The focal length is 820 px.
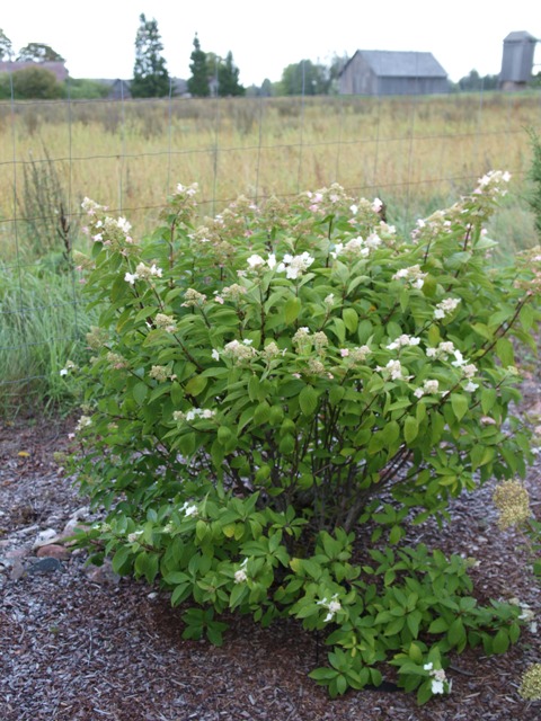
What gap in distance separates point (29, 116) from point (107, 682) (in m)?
7.19

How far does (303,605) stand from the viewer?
7.86 feet

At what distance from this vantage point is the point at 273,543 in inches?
94.0

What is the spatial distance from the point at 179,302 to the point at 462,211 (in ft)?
3.42

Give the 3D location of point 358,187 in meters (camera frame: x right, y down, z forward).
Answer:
(0.81, -1.58, 7.46)

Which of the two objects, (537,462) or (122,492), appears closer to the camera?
(122,492)

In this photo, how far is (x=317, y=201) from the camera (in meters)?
2.67

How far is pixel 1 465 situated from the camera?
4.01 metres

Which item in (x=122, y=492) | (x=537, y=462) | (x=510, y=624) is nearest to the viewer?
(x=510, y=624)

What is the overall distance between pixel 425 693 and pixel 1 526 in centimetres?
191

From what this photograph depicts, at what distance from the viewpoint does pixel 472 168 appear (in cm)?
908

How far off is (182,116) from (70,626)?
9113 millimetres

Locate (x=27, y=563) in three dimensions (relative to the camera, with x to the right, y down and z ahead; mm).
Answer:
(-914, 765, 3070)

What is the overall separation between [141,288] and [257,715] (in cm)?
132

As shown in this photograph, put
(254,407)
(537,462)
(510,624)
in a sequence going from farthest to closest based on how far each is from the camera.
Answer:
(537,462), (510,624), (254,407)

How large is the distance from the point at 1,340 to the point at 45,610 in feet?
7.09

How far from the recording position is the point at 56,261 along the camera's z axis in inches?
210

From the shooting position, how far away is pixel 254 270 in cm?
225

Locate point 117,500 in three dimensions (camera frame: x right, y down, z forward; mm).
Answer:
(-644, 592, 3443)

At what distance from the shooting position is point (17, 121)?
847cm

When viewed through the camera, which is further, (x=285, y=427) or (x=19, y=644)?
(x=19, y=644)

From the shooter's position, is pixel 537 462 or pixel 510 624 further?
pixel 537 462

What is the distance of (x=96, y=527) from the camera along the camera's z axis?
273 cm
